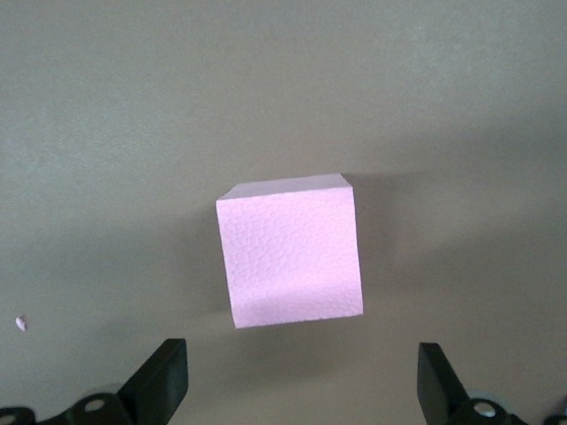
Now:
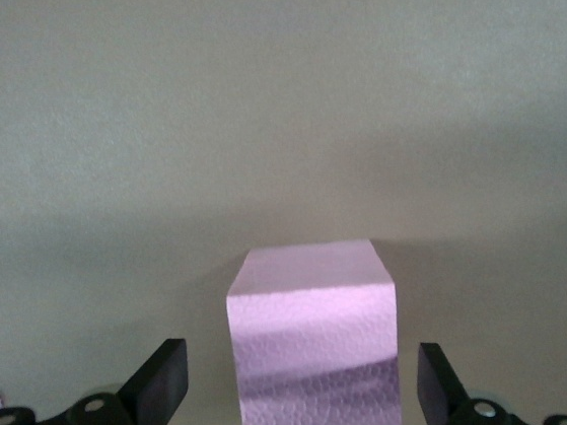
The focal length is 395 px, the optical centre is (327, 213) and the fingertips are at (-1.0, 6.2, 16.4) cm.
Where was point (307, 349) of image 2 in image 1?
[282, 243]
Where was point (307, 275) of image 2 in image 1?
[283, 188]
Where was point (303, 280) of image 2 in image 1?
[279, 189]
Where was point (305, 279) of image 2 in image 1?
[281, 189]
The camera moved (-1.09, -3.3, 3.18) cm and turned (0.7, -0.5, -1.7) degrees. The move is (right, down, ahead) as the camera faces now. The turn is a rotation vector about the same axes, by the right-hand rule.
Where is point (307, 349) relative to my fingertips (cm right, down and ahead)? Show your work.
In image 1: (282, 243)
Lens distortion: small
Without the rotation = (282, 243) rotated by (-0.7, 0.5, 1.7) degrees = (285, 247)
Parallax in y = 247 - 349 = -102 px
Pixels from centre = 247 - 213 = 34 px
Depth = (focal length × move down - pixels from centre × move ahead) / parallax = (395 × (-3.3) - 34 × 3.18) / (-102) = (-1303.5 - 108.12) / (-102) = -1411.62 / (-102) = 13.8 cm
Right of the camera = (x - centre x) × depth / focal length = (307 - 327) × 13.8 / 395 = -0.7 cm
Down from the camera = (y - centre y) × depth / focal length = (349 - 213) × 13.8 / 395 = 4.8 cm
From the fingertips = (right, down, depth) - fingertips = (-0.7, 4.8, 13.8) - (-1.0, 6.2, 16.4) = (0.3, -1.4, -2.6) cm
If I closed now, would that point be between the fingertips? maybe
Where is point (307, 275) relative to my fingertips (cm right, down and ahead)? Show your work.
In image 1: (283, 188)
Lens distortion: small
Without the rotation = (283, 188) rotated by (-0.7, 0.5, 1.7) degrees = (287, 192)
Parallax in y = 192 - 275 = -83 px
Pixels from centre = 192 - 213 = -21 px
Depth = (focal length × move down - pixels from centre × move ahead) / parallax = (395 × (-3.3) - (-21) × 3.18) / (-83) = (-1303.5 - (-66.78)) / (-83) = -1236.72 / (-83) = 14.9 cm
Right of the camera = (x - centre x) × depth / focal length = (307 - 327) × 14.9 / 395 = -0.8 cm
Down from the camera = (y - centre y) × depth / focal length = (275 - 213) × 14.9 / 395 = 2.3 cm
From the fingertips = (right, down, depth) - fingertips = (-0.8, 2.3, 14.9) - (-1.0, 6.2, 16.4) = (0.2, -3.9, -1.5) cm
If I closed now, would that point be between the fingertips? no
